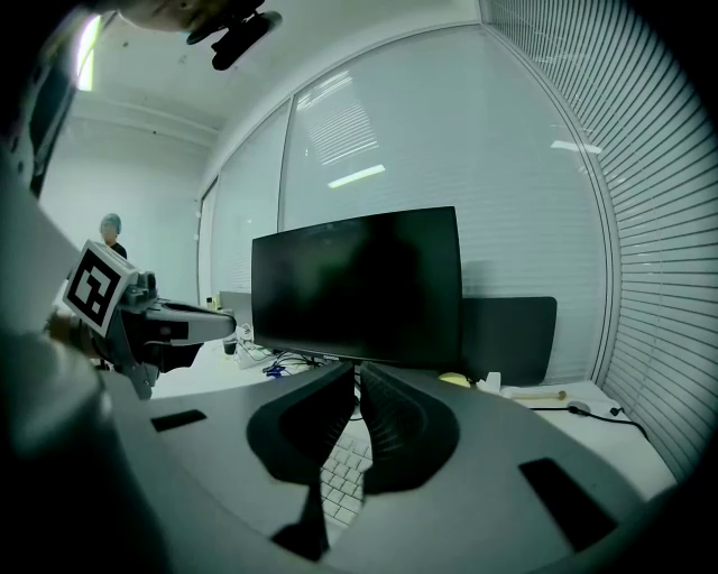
Edge to edge, the monitor at (370,287) spans 331 millimetres.
